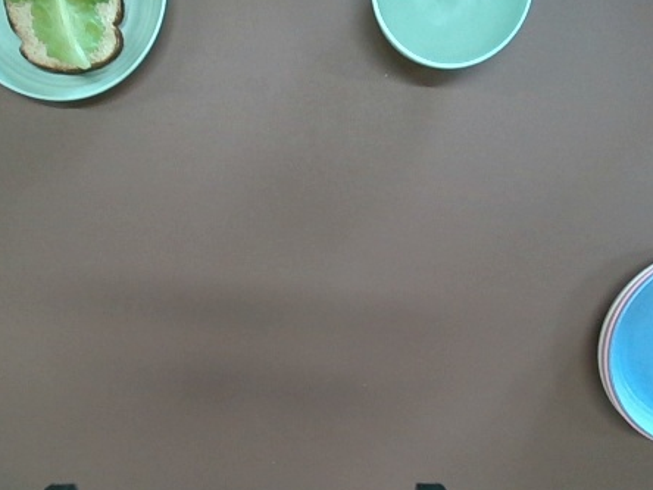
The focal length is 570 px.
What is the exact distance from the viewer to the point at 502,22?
1.719 feet

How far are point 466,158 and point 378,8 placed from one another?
0.524 ft

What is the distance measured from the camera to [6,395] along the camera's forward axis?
1.820 ft

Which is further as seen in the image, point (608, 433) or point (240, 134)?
point (608, 433)

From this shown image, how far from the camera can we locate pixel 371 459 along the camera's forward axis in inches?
23.25

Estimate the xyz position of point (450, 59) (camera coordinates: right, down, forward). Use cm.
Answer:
(11.0, -16.5, 52.9)

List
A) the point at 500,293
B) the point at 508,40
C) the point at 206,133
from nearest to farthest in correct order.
1. the point at 508,40
2. the point at 206,133
3. the point at 500,293

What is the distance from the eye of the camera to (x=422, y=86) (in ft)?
1.806

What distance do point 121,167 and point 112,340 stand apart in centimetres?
17.3

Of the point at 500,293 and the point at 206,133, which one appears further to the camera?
the point at 500,293

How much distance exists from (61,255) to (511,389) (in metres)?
0.474

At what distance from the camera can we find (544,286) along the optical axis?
22.92 inches

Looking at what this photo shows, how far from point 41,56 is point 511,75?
430 mm

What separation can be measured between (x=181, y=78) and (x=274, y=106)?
0.295ft

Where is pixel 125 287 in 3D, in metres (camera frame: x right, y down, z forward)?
(-0.199, 0.042, 0.550)

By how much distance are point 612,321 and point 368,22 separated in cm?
36.8

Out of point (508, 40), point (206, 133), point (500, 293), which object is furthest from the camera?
point (500, 293)

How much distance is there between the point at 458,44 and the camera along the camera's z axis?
1.754 ft

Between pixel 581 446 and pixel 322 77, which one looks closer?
pixel 322 77

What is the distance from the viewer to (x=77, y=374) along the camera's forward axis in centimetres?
55.7

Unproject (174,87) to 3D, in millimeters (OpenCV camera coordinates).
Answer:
(-143, -147, 533)

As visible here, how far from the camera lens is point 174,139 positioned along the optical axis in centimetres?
53.8

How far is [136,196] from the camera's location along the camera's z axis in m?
0.541
